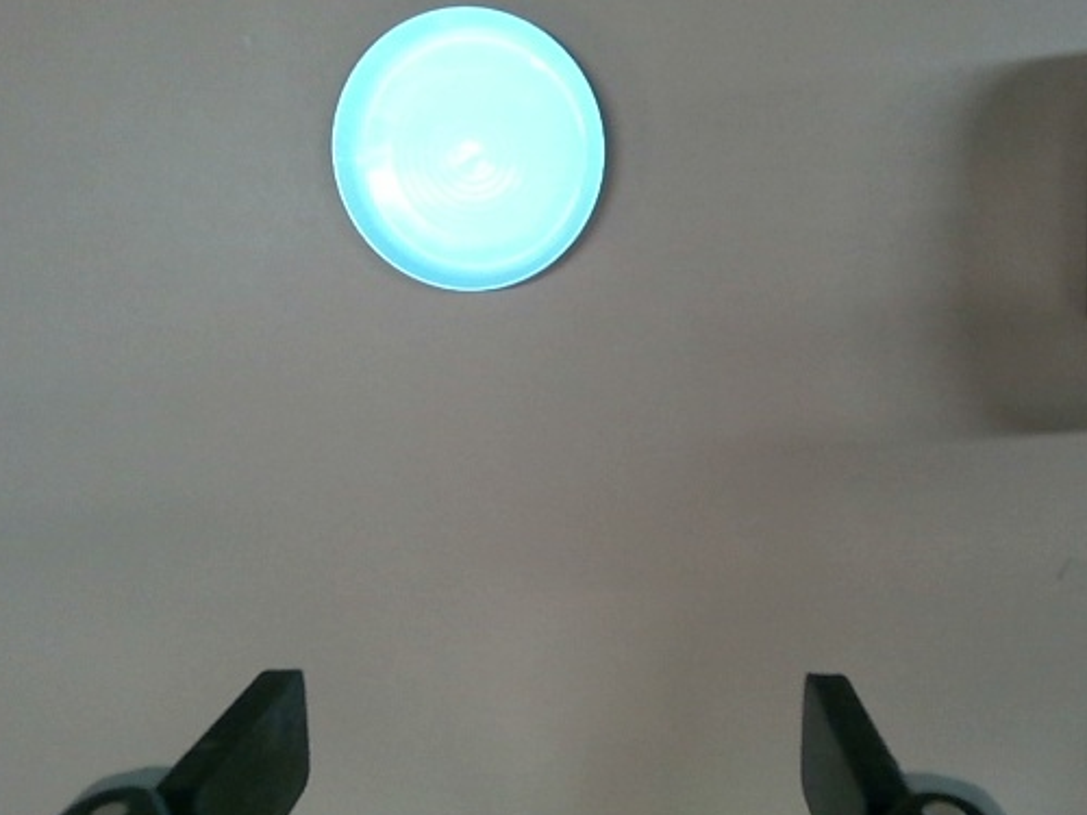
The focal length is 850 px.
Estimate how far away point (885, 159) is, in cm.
57.4
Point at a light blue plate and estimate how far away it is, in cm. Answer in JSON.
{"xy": [466, 144], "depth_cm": 57.9}
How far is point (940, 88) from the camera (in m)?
0.564
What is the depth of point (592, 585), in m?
0.643
